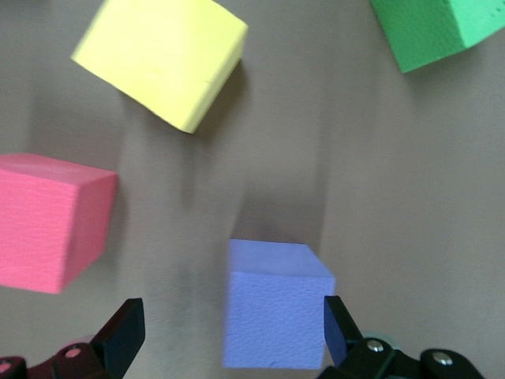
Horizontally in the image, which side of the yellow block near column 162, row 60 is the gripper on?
right
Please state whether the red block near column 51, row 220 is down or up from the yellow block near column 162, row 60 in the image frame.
down
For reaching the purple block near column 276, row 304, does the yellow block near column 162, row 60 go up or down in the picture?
down
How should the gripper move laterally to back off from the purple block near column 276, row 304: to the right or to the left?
left
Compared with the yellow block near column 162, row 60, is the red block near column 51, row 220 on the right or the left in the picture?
left
